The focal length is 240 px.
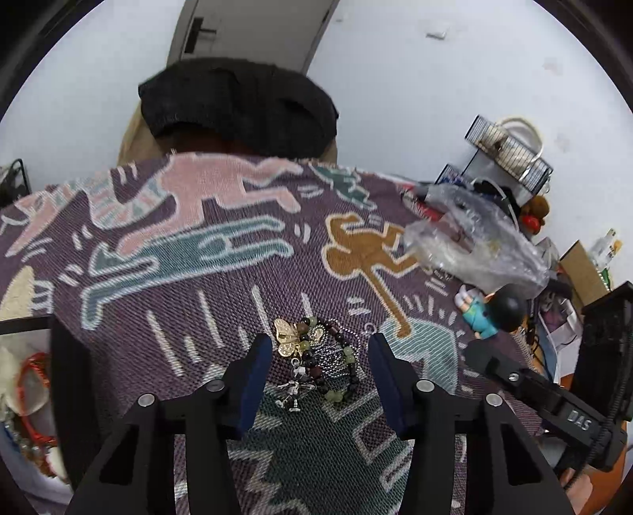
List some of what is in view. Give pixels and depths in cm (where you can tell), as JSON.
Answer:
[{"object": "patterned woven cloth", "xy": [205, 253], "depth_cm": 21.7}, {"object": "crumpled clear plastic bag", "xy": [474, 242]}, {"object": "red bangle", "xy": [33, 396]}]

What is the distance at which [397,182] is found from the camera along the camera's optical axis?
499mm

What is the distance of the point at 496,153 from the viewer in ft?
1.60

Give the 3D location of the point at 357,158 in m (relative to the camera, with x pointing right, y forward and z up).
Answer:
(0.189, 1.072, 0.563)

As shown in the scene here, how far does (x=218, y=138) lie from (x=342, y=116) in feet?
3.00

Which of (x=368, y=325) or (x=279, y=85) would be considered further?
(x=279, y=85)

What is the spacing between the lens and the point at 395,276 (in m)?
0.29

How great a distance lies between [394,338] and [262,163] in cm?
28.9

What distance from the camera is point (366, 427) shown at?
163 mm

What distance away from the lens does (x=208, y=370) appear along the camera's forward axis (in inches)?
5.98

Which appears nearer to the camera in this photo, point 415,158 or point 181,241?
point 181,241

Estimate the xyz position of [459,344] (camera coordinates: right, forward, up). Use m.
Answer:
(0.174, 0.258, -0.085)

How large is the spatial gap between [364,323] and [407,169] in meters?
0.86

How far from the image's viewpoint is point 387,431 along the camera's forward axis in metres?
0.17

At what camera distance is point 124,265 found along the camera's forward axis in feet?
0.57

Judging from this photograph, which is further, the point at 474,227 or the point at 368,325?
the point at 474,227

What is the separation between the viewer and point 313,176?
36.3cm

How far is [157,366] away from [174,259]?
0.10m
